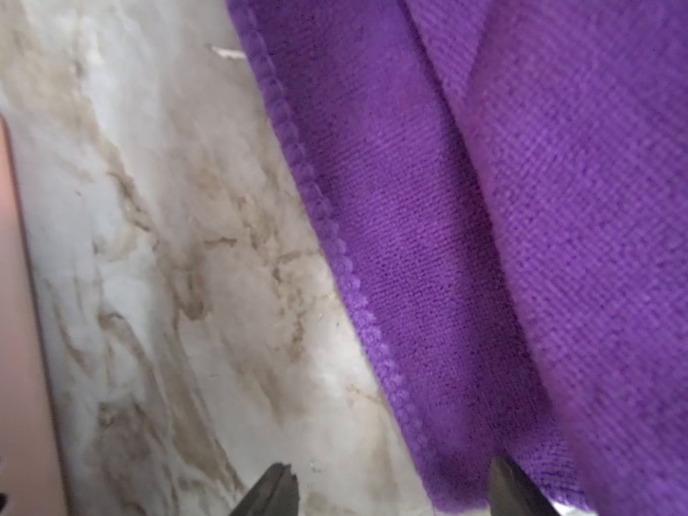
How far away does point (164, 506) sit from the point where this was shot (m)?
0.125 m

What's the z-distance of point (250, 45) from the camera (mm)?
87 mm

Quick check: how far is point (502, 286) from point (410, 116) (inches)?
1.7 in

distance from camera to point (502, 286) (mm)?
77 mm

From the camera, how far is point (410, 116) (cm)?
7.8 cm

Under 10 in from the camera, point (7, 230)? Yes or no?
yes

